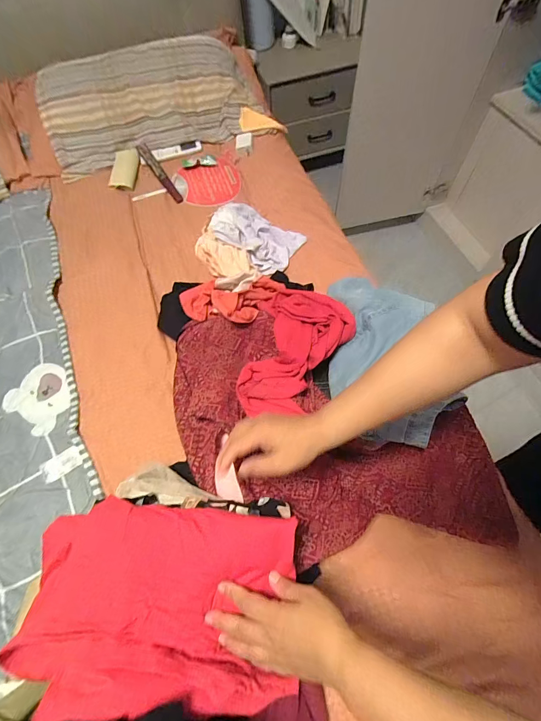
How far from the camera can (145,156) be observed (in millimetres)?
1090

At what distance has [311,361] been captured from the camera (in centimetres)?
60.0

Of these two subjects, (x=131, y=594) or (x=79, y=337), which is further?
(x=79, y=337)

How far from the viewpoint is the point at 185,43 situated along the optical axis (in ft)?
3.928

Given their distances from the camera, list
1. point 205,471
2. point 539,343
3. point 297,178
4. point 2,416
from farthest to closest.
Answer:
point 297,178 → point 2,416 → point 205,471 → point 539,343

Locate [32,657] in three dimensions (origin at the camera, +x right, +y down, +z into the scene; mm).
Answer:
(-261, 326, 373)

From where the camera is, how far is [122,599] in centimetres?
38.1

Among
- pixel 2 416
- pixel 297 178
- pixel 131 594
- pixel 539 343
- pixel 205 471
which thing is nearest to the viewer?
pixel 539 343

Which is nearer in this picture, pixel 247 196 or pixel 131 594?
pixel 131 594

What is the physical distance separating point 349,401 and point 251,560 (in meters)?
0.219

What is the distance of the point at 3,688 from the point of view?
42.4 cm

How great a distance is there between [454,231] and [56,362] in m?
1.600

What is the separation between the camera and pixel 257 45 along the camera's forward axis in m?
1.472

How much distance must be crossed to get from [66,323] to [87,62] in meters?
1.034

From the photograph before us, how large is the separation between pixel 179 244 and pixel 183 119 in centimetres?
50.9

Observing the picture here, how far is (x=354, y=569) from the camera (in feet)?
1.831

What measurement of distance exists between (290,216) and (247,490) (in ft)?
2.450

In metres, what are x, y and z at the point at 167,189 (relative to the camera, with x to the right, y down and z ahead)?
(-0.310, -0.515, 1.018)

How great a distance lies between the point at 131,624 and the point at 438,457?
0.509 metres

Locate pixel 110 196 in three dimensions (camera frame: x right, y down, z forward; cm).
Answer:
(-49.2, -50.4, 104.2)

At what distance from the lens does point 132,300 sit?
84.4 cm

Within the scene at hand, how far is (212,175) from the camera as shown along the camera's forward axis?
1.057 metres

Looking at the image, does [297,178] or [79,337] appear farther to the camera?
[297,178]
